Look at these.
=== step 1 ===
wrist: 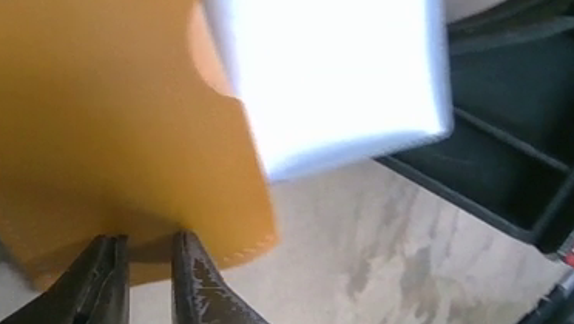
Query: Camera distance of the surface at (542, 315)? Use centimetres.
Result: 43.1 cm
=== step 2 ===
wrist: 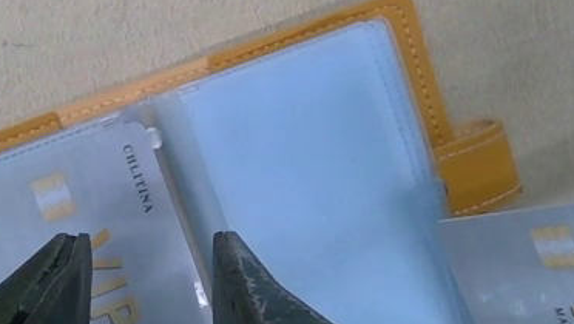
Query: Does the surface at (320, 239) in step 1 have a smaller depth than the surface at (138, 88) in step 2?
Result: nope
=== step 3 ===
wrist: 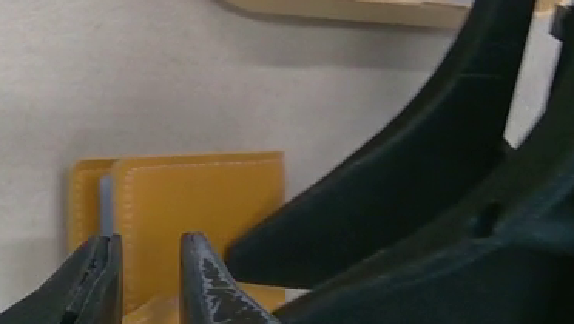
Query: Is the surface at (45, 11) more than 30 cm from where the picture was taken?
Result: nope
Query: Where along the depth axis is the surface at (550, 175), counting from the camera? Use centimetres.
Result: 13.3 cm
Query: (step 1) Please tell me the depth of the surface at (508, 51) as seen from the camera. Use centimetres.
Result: 19.7 cm
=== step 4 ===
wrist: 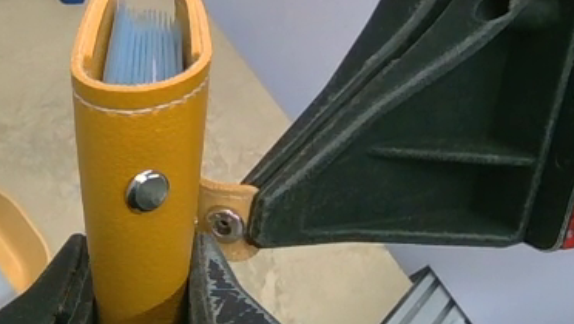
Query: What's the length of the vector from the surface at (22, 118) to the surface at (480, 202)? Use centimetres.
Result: 49.6 cm
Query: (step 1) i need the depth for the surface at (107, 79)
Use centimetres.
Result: 12.3 cm
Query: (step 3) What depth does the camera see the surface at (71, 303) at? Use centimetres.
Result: 9.5 cm
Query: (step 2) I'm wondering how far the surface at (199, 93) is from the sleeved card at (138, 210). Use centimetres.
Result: 3.4 cm
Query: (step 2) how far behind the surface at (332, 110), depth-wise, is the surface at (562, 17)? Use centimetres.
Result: 3.0 cm
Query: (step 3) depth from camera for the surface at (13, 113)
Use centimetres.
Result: 18.9 cm
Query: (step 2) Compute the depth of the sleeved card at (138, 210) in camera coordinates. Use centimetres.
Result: 16.5 cm
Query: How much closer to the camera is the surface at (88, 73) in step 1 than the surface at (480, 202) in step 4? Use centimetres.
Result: 7.5 cm
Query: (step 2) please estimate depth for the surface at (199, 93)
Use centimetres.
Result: 16.9 cm
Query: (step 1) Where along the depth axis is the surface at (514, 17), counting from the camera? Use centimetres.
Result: 20.1 cm
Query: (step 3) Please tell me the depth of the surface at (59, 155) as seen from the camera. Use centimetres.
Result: 19.9 cm
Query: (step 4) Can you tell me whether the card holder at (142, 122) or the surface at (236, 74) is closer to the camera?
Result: the card holder at (142, 122)
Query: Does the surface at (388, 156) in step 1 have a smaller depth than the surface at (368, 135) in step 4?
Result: nope
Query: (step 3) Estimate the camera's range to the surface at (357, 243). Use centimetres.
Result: 21.0 cm
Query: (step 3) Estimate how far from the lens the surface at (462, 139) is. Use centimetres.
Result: 19.8 cm
